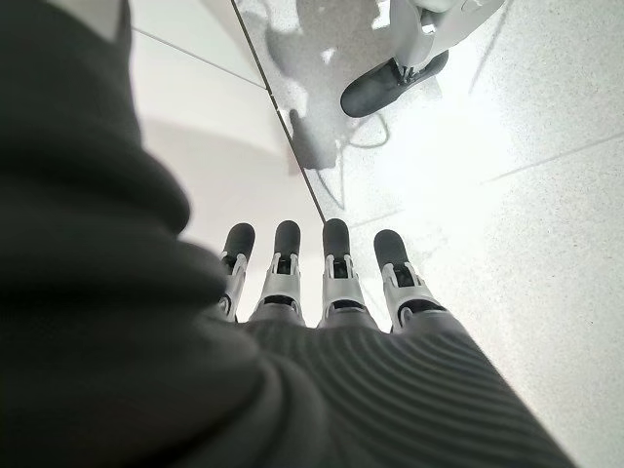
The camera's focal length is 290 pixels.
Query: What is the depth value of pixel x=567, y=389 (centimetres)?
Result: about 56.0 cm
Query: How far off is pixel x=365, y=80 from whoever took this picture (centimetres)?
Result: about 50.7 cm
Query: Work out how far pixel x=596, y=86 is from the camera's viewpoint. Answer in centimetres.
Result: about 44.1 cm
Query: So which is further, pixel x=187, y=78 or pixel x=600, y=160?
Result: pixel x=600, y=160
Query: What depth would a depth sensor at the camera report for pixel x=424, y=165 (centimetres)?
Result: about 54.9 cm
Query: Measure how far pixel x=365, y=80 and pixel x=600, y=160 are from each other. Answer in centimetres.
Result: about 41.1 cm
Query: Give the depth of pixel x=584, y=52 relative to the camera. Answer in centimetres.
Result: about 43.4 cm
